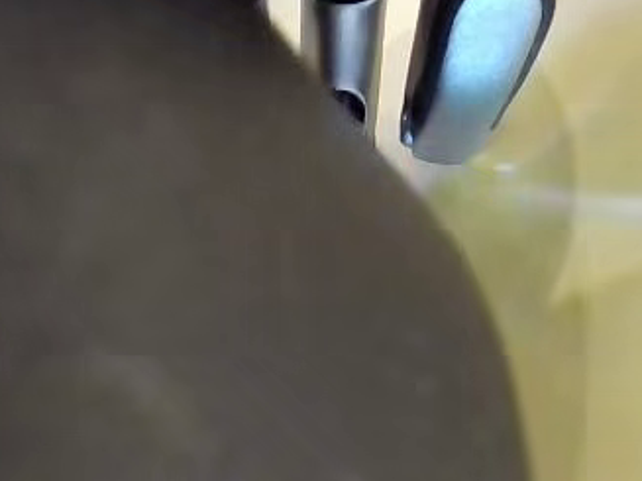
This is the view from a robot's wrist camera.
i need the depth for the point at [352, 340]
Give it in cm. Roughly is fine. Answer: 6 cm.
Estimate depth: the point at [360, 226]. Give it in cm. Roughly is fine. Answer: 6 cm.
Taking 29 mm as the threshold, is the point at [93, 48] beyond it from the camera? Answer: Yes.
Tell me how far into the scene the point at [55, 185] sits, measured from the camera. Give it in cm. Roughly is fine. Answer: 5 cm.
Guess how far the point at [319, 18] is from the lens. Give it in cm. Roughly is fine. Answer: 10 cm.
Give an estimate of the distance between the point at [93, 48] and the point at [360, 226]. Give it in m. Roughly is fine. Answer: 0.03 m.
